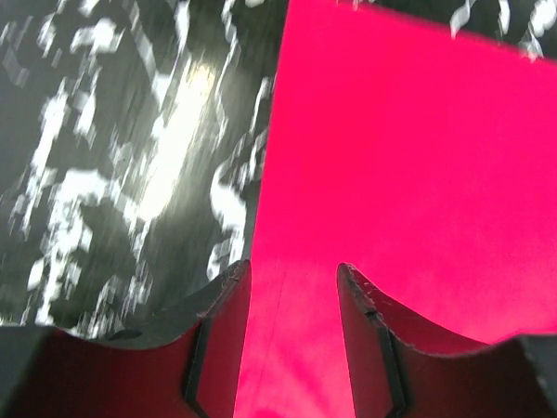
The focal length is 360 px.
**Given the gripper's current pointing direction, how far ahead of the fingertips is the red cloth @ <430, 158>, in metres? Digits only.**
0.075

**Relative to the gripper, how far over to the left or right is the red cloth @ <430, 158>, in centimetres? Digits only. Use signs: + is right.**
7.4

